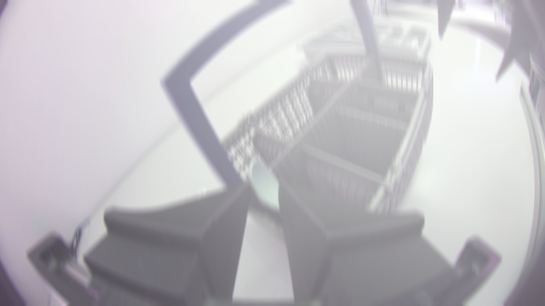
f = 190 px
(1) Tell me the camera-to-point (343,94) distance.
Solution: 0.165 m
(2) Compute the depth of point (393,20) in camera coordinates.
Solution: 0.580 m
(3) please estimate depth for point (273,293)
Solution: 0.158 m
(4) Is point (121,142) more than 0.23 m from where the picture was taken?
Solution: yes
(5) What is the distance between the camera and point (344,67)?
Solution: 0.234 m
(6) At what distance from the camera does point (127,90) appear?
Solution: 0.492 m
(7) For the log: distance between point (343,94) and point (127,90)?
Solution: 0.618 m
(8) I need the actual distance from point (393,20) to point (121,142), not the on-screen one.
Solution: 1.168 m
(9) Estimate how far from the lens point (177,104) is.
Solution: 0.075 m
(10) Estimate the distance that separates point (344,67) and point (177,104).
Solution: 0.230 m
